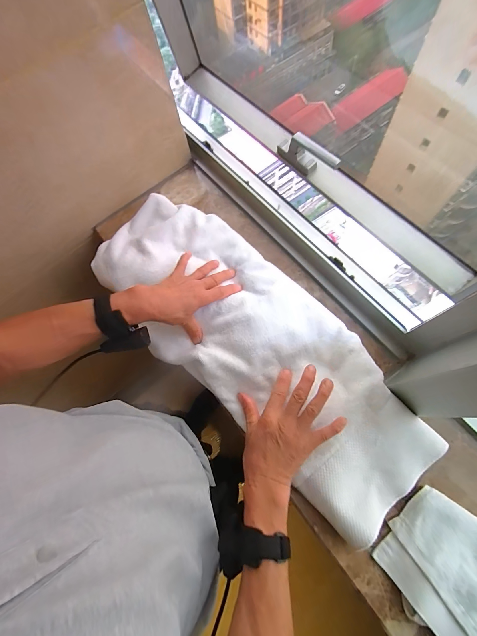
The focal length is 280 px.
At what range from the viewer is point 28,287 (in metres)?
0.585

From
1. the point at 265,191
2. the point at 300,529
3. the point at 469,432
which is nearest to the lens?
the point at 469,432

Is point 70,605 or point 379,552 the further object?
point 379,552

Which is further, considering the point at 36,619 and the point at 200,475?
the point at 200,475

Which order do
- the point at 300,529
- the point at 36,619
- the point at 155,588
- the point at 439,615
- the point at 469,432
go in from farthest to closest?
the point at 300,529 → the point at 469,432 → the point at 439,615 → the point at 155,588 → the point at 36,619

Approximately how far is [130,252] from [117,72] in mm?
291

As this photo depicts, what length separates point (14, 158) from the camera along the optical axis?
17.36 inches

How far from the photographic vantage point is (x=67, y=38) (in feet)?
1.280

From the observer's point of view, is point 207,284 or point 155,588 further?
point 207,284

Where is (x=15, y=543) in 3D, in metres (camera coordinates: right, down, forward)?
(-0.129, 0.131, 0.161)

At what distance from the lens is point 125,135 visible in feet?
1.728

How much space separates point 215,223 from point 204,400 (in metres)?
0.899

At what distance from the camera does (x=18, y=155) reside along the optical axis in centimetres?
44.1

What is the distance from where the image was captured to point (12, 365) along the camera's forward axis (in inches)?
13.46

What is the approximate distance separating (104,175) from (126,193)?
2.44 inches

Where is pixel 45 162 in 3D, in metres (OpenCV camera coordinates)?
(-0.331, -0.267, 0.475)

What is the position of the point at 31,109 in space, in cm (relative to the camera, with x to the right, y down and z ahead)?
(-30.6, -30.8, 41.0)

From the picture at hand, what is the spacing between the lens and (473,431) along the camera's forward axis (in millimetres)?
422

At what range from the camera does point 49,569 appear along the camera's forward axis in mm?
160

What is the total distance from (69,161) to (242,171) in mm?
347

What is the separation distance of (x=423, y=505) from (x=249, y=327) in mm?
352

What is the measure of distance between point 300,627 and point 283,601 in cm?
105.2

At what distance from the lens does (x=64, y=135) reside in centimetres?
45.9
